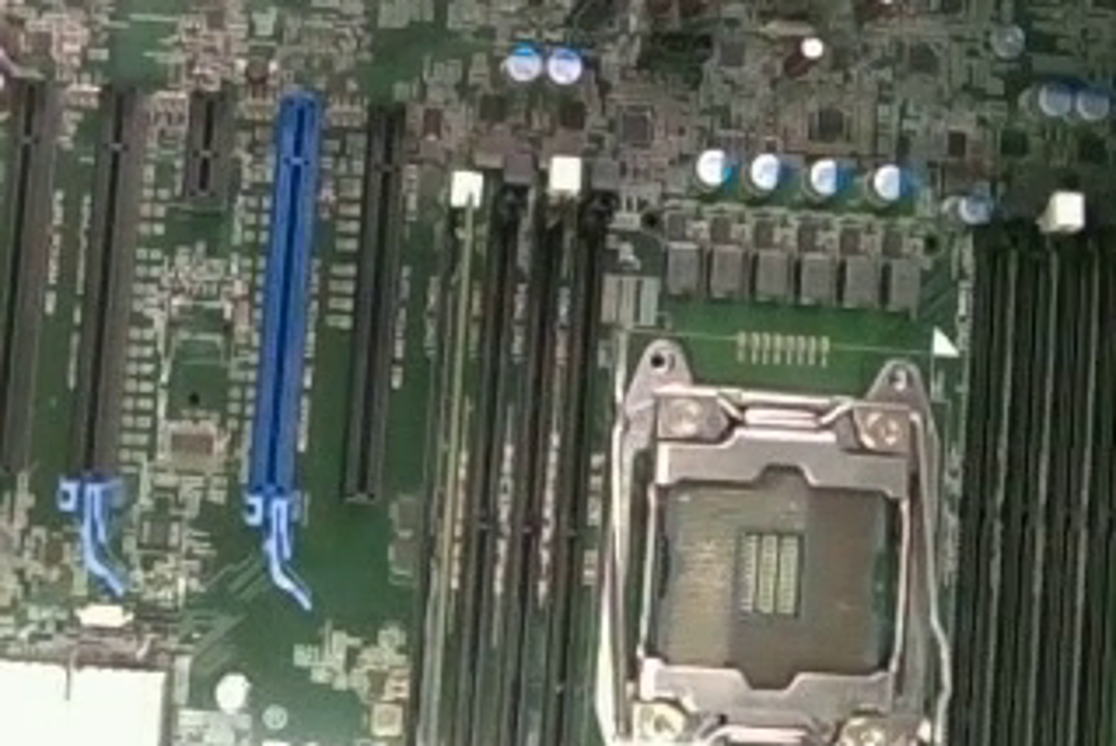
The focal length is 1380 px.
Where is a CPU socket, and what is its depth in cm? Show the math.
Pixel: (771, 544)
Edge pixels: (605, 563), (937, 581)
Apparent size = sqrt((937 - 605)^2 + (581 - 563)^2) = 332 px
Real size ≈ 7.7 cm
Distance from the camera = focal length * real size / apparent size = 1380 * 7.7 / 332 = 32.0 cm
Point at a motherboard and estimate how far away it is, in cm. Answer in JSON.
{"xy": [358, 351], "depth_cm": 31.2}
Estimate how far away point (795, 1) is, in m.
0.325
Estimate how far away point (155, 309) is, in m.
0.319
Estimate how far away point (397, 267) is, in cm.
31.7
